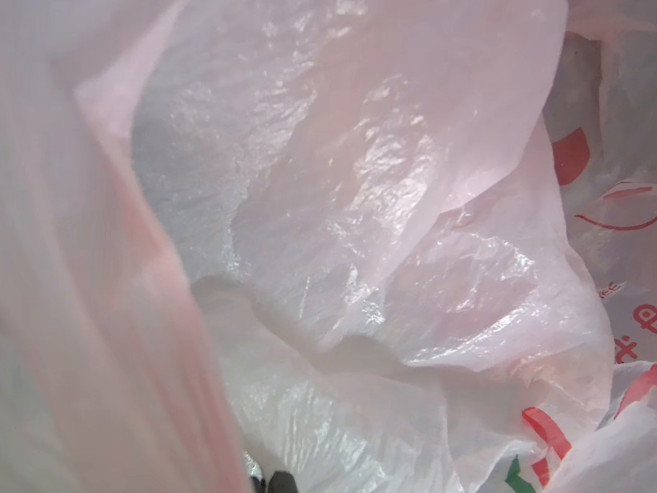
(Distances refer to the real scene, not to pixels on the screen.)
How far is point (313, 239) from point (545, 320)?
0.09 metres

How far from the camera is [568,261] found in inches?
5.71

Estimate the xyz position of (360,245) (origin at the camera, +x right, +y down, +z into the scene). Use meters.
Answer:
(0.008, 0.000, 0.116)

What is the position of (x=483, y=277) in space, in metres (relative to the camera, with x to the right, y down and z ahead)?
(0.047, 0.010, 0.138)

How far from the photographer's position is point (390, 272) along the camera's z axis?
12.5cm

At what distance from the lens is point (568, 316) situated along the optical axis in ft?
0.49

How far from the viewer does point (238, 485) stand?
0.08m

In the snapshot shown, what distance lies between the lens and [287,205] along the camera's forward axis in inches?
4.14

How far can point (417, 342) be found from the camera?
0.14 metres

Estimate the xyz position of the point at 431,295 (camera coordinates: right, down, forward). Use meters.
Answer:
(0.031, 0.015, 0.136)

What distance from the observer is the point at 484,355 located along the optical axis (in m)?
0.15

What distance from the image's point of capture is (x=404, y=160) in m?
0.11

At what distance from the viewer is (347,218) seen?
0.11 m

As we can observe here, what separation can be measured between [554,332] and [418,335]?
0.05m
